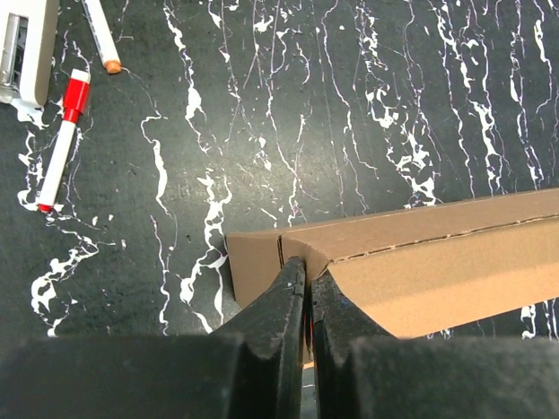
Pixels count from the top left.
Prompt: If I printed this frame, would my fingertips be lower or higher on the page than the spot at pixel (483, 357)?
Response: higher

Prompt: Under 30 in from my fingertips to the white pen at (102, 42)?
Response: yes

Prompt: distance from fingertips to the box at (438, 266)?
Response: 3.2 in

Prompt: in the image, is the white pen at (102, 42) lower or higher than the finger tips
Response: higher

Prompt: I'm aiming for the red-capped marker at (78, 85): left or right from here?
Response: left

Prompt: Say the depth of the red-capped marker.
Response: 11.7 in

